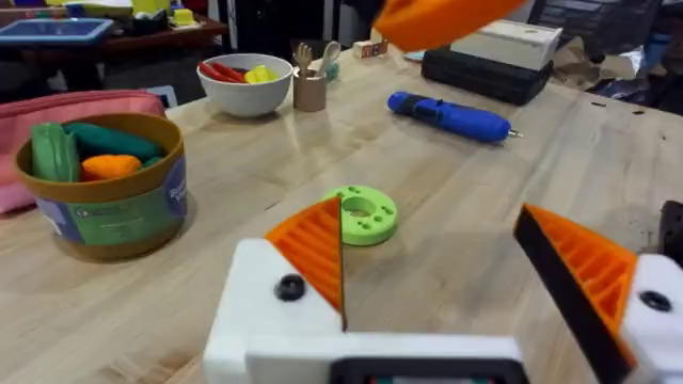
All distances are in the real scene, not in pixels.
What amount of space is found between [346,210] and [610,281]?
0.31 metres

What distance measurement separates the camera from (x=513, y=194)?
508 mm

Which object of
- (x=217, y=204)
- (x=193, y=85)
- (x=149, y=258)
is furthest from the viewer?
(x=193, y=85)

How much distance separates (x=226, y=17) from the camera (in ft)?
8.67

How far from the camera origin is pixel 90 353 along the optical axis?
0.30 metres

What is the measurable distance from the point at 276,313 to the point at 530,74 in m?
0.78

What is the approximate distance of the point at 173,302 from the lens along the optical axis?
344 mm

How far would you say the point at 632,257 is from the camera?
0.16 meters

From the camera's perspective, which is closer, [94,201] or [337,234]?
[337,234]

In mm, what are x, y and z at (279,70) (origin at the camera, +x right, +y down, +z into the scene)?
(-103, -217, 673)

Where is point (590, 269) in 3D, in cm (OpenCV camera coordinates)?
(10.6, 3.1, 16.3)

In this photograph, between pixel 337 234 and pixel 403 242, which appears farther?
pixel 403 242

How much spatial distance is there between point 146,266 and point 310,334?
317mm

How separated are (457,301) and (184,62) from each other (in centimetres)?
379.7

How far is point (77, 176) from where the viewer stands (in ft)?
1.18

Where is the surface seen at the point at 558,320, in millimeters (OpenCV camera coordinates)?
(200, 113, 352)

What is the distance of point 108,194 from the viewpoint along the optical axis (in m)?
0.32

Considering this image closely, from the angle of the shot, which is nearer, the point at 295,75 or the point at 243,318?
the point at 243,318

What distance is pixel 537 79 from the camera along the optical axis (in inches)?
29.45

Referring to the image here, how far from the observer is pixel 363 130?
25.04 inches

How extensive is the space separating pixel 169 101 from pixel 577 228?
5.228 ft

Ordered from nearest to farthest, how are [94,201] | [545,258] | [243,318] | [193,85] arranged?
[243,318] → [545,258] → [94,201] → [193,85]

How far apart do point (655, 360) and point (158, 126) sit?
0.43m
